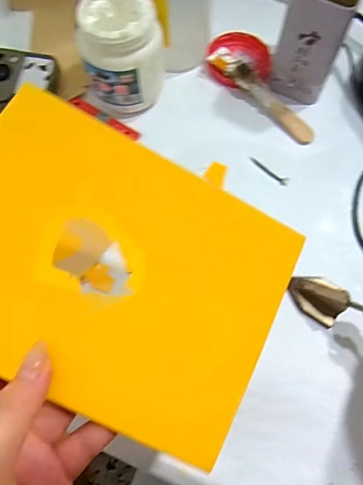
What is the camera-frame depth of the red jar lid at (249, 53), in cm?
45.3
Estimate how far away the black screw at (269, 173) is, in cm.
40.9
